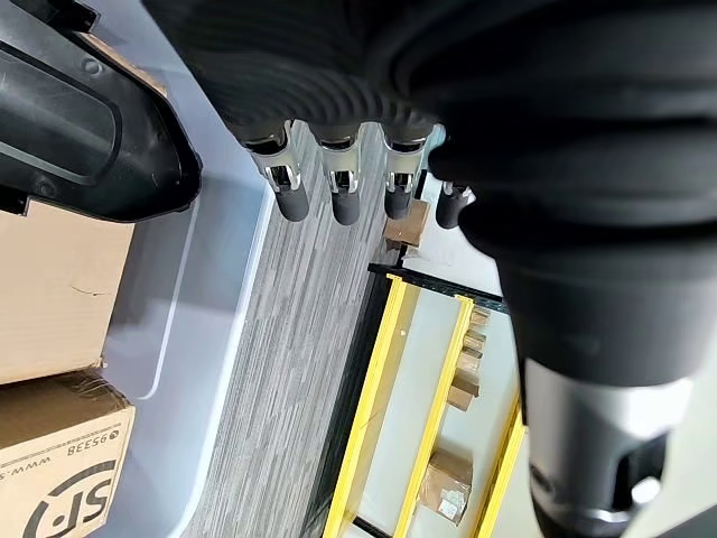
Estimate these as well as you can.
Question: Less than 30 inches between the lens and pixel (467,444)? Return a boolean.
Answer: false

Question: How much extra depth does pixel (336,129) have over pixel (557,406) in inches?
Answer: 1.9

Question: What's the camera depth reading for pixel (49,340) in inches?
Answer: 10.9

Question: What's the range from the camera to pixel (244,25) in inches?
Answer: 2.8

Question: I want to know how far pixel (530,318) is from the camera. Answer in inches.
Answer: 2.8

